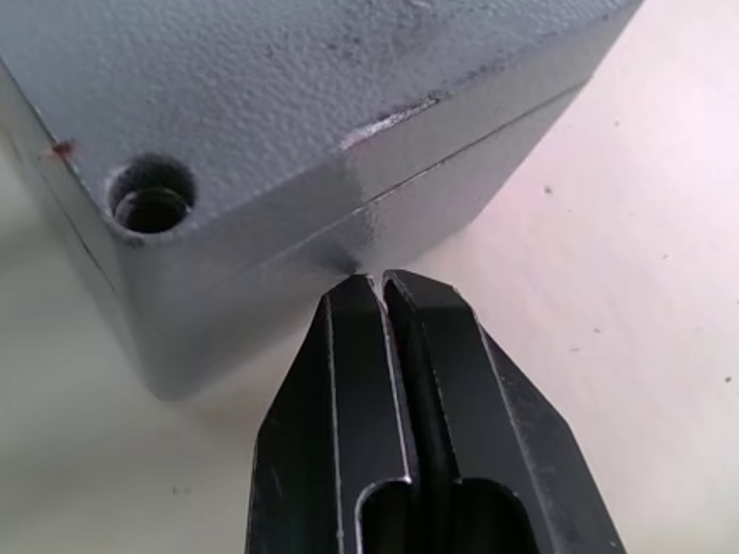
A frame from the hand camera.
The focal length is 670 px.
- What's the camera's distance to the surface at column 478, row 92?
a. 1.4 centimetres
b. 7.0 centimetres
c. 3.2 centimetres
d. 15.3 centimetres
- b
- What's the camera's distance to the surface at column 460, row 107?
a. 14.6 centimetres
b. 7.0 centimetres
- b
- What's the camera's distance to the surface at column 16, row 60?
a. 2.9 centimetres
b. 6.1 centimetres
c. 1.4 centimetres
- b
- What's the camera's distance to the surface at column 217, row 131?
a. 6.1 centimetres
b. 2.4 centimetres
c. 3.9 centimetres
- a
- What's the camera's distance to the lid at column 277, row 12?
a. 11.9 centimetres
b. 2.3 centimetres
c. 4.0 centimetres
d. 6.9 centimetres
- d
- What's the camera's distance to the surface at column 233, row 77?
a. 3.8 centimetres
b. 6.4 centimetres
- b
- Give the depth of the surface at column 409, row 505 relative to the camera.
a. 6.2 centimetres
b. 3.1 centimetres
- a
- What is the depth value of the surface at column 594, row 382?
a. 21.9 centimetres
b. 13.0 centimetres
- b
